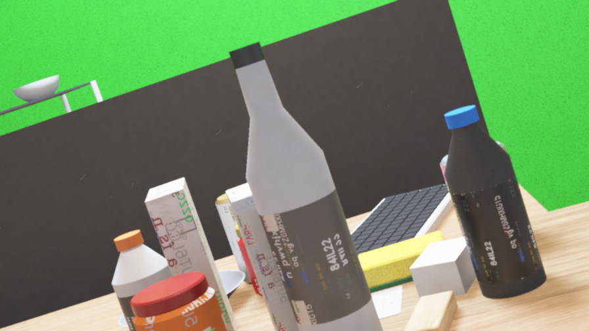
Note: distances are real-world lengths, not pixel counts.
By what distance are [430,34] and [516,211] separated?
27.01 inches

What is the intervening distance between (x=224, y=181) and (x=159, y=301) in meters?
0.699

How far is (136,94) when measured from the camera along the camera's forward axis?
4.916 feet

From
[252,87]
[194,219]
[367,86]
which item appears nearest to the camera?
[252,87]

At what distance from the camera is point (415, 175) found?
1496 mm

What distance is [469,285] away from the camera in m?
0.893

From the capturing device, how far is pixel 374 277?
3.200 ft

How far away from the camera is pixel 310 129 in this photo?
4.898ft

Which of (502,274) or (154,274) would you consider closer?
(502,274)

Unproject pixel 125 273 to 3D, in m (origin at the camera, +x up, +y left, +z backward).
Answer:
(-0.117, 0.183, -0.960)

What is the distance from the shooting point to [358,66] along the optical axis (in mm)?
1471

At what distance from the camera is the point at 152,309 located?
2.711ft

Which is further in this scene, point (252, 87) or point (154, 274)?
point (154, 274)

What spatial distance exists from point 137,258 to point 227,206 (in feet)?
0.718

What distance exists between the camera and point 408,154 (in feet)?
4.893

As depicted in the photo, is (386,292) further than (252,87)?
Yes

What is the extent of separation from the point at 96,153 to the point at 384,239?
61.6 cm

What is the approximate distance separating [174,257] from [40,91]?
1.775 metres

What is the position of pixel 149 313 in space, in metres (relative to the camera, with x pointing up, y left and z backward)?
(-0.139, 0.136, -0.829)

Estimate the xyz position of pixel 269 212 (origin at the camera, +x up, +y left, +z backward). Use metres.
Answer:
(-0.043, 0.022, -0.802)

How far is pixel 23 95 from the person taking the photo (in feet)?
8.457

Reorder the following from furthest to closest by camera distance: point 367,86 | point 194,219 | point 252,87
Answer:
1. point 367,86
2. point 194,219
3. point 252,87

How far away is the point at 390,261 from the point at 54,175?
2.521 feet
